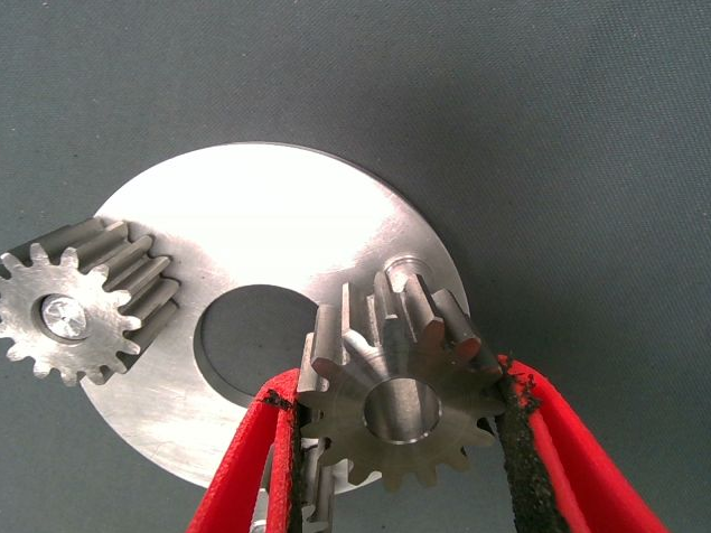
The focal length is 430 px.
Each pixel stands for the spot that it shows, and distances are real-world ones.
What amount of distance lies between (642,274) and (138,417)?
18.3 cm

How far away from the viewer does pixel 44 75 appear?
0.120 metres

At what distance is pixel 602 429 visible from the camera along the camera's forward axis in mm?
164

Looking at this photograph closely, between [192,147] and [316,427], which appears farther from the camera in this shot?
[192,147]

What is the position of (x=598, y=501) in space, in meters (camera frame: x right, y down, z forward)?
(0.036, 0.034, 0.062)

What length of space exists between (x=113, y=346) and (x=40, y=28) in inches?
3.49

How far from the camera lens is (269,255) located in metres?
0.131

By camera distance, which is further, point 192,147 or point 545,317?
point 545,317

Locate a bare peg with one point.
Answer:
[405,270]

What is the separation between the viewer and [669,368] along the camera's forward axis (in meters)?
0.155

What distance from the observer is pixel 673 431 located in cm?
16.5

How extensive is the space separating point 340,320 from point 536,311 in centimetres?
8.4

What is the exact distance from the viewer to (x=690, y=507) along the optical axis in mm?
178

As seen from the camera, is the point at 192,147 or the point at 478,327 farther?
the point at 478,327

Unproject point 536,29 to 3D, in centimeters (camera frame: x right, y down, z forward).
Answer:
(5.0, -6.5, 11.5)

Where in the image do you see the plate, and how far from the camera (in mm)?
[278, 212], 126 mm

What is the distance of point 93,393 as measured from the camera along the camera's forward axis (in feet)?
0.501

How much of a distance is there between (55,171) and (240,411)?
0.321ft

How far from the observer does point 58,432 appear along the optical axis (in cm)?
16.8
